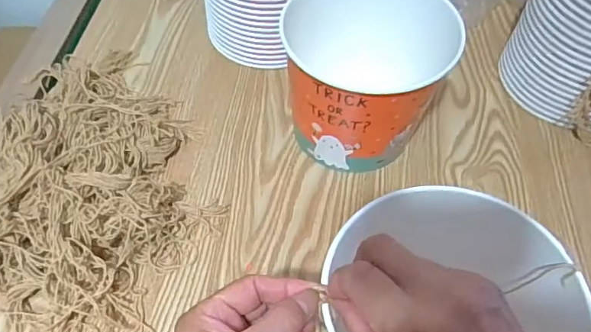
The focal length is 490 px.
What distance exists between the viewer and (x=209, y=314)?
276 millimetres

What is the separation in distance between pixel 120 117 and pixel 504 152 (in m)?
0.41

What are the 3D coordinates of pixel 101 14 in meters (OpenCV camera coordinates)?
(-0.268, -0.205, 0.682)

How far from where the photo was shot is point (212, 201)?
498 mm

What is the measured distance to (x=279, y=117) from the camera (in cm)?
57.3

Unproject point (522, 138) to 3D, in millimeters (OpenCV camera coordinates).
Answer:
(252, -28, 570)

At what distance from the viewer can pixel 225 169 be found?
1.727 feet

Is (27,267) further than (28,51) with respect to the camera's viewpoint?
No

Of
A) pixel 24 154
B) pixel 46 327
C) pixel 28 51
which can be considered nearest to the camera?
pixel 46 327

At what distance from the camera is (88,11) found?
68.9cm

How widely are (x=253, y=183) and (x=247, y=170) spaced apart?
0.02m

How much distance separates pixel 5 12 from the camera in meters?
1.21

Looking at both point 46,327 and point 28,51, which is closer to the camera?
point 46,327

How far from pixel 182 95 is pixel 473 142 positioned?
0.34 meters

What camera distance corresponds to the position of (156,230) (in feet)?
1.47

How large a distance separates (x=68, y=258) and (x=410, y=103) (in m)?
0.33

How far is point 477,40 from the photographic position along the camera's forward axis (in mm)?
662

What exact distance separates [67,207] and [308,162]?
0.25m

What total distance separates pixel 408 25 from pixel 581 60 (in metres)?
0.19

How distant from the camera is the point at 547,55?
1.822ft

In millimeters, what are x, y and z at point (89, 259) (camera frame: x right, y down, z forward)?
(-180, 81, 409)

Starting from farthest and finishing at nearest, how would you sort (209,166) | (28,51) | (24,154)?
(28,51) > (209,166) > (24,154)

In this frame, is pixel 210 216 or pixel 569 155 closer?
pixel 210 216
